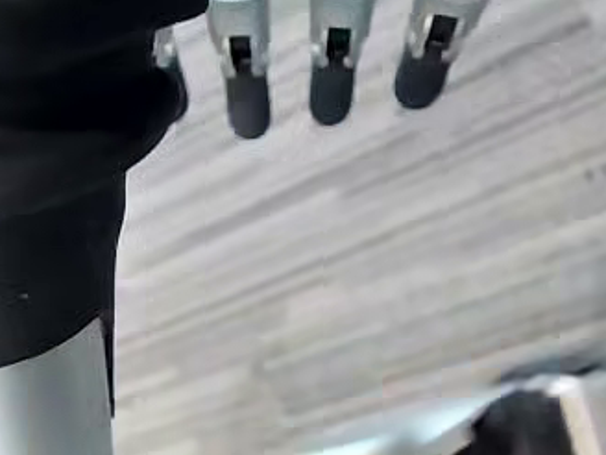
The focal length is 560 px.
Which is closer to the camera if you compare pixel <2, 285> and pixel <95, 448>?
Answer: Pixel <2, 285>
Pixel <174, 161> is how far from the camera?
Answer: About 64.9 centimeters
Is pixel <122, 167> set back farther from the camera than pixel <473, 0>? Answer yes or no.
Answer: No
